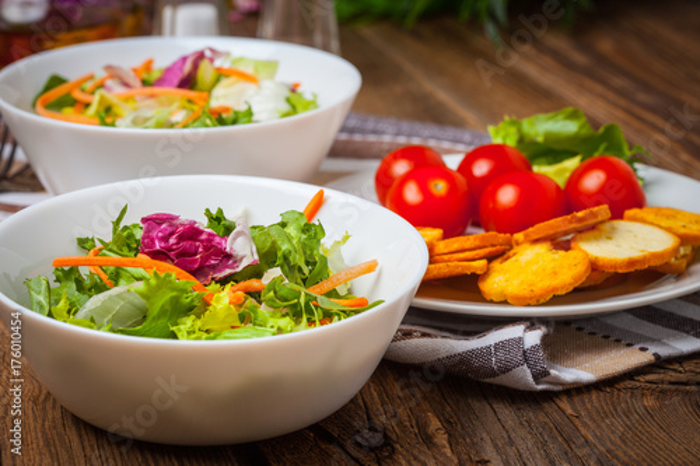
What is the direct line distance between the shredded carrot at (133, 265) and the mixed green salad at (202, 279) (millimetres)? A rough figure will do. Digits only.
28
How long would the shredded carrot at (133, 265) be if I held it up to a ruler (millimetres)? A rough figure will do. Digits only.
57
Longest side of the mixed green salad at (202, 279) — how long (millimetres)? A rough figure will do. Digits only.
127
